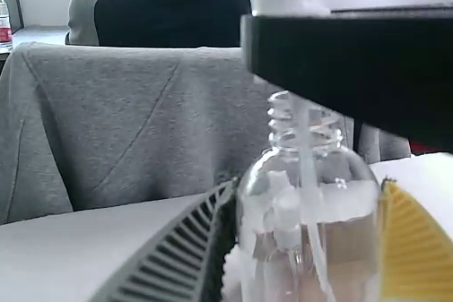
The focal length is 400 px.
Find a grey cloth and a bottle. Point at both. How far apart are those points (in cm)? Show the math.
Grey cloth: at (103, 126), depth: about 46.7 cm
Bottle: at (279, 207), depth: about 10.9 cm
Offset in the image plane: about 20.8 cm
Depth offset = 46.7 - 10.9 = 35.8 cm
Distance = sqrt(offset in the image plane^2 + depth offset^2) = sqrt(20.8^2 + 35.8^2) = 41.4 cm
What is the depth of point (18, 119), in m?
0.439
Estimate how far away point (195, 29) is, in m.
0.822
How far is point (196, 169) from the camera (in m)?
0.515
